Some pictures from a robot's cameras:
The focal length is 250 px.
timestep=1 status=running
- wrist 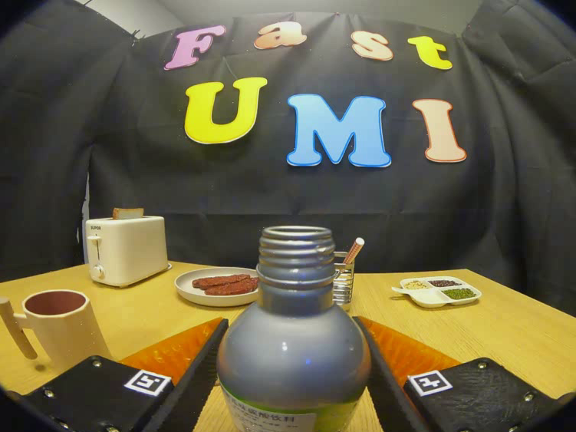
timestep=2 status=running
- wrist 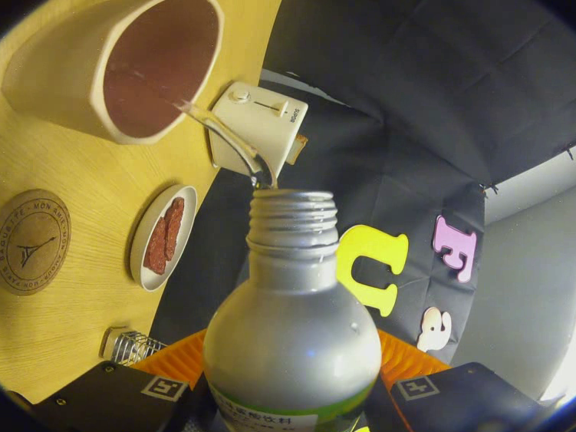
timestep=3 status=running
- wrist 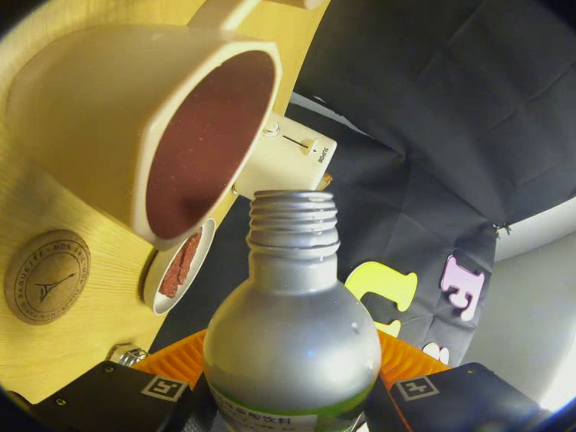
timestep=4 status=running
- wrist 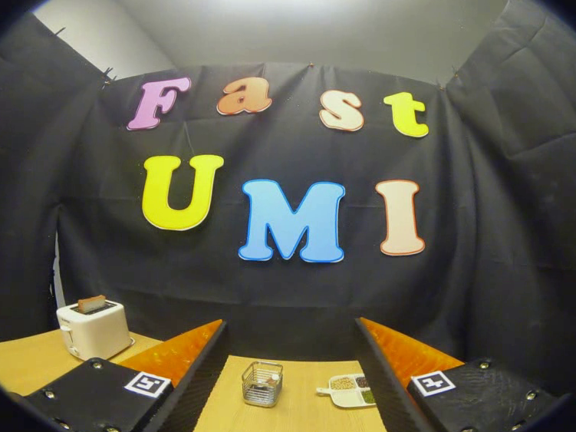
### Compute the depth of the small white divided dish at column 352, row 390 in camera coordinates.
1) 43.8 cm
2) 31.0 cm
1

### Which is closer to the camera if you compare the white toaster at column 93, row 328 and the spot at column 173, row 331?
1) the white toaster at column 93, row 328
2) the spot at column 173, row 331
1

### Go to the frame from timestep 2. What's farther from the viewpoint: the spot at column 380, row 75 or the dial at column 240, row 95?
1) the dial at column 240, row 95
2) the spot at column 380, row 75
2

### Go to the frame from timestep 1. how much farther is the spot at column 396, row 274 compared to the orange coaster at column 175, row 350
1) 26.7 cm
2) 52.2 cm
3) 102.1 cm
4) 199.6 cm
2

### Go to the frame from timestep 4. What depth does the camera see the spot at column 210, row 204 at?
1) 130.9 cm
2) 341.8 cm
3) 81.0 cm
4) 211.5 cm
3

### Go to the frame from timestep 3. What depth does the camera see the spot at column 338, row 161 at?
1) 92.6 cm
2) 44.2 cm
1

